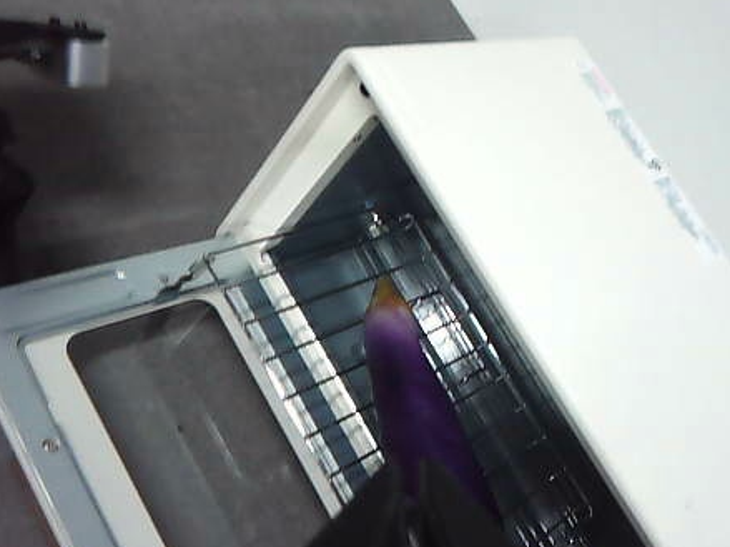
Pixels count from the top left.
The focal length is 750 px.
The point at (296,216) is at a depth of 427 millimetres.
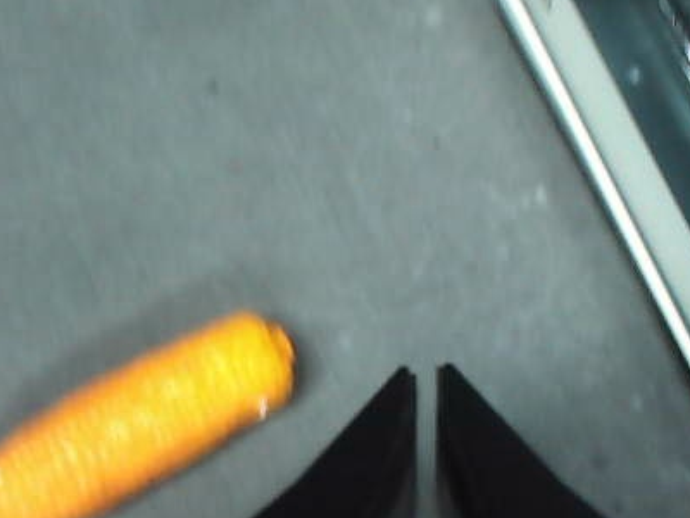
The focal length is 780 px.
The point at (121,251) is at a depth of 366 millimetres.
